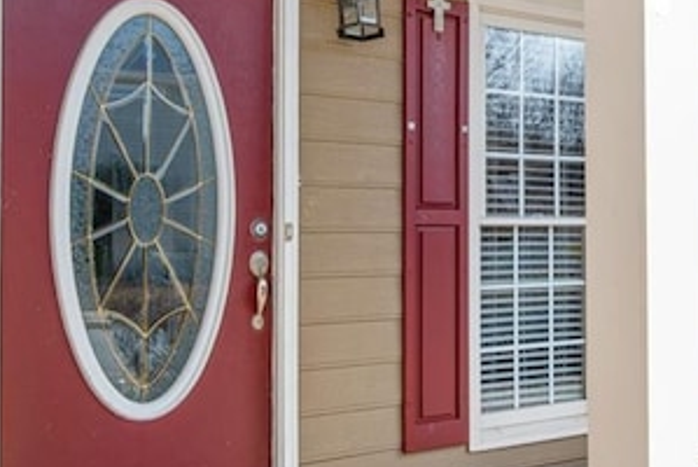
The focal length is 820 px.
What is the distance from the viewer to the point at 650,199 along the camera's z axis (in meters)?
1.65

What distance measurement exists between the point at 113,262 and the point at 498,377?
1662 mm

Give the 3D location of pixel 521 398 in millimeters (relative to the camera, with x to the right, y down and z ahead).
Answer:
(775, 731, 3595)

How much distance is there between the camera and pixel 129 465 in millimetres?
2937

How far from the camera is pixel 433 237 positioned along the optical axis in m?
3.31

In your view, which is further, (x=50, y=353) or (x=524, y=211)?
(x=524, y=211)

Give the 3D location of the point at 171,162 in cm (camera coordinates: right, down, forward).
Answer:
(-60, -25, 297)

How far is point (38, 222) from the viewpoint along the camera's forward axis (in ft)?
9.21

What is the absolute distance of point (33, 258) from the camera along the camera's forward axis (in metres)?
2.80

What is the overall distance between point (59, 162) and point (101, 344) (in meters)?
0.62

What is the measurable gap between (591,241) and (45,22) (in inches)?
76.8

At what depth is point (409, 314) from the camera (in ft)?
10.7

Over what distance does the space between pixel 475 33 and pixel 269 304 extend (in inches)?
55.2

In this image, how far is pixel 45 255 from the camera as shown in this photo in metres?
2.81

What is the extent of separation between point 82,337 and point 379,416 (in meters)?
1.12

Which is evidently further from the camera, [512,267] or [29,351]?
[512,267]

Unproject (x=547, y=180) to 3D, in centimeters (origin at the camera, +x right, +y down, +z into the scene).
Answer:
(92, -24, 366)

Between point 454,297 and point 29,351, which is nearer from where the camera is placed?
point 29,351

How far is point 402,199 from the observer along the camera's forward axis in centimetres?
325

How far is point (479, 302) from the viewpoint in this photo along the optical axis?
11.4 feet

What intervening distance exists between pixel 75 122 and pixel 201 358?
0.91 m
